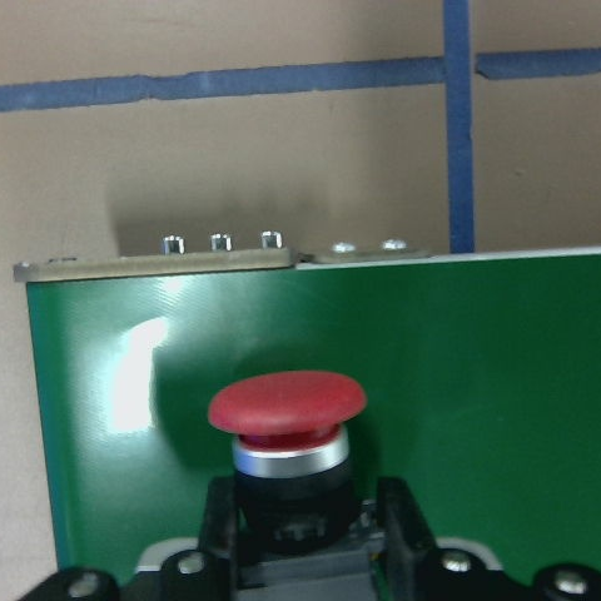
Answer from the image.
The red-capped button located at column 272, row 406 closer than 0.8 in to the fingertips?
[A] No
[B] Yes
[A] No
